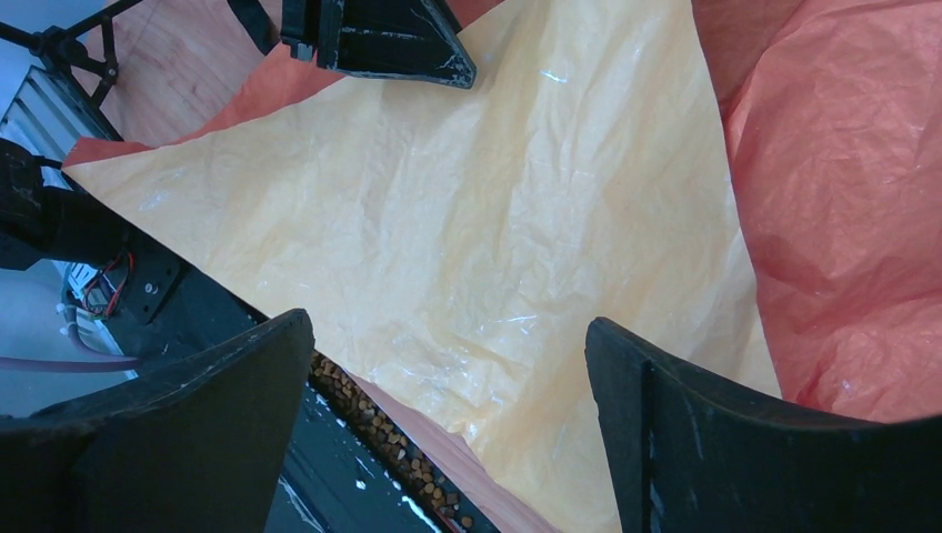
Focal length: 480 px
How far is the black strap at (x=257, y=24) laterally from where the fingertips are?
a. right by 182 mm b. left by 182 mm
b
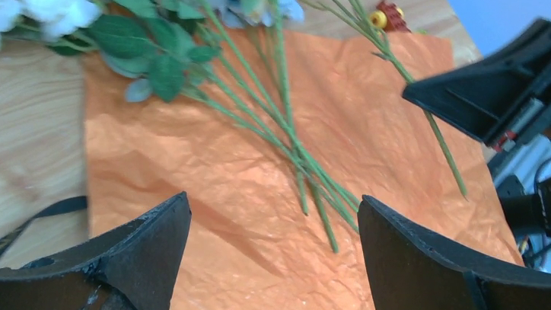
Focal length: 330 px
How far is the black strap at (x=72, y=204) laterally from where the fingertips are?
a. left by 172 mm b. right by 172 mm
a
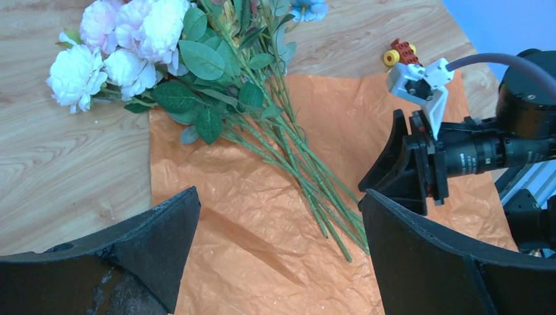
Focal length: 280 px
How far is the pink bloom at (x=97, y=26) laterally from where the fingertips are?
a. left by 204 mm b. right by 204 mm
a
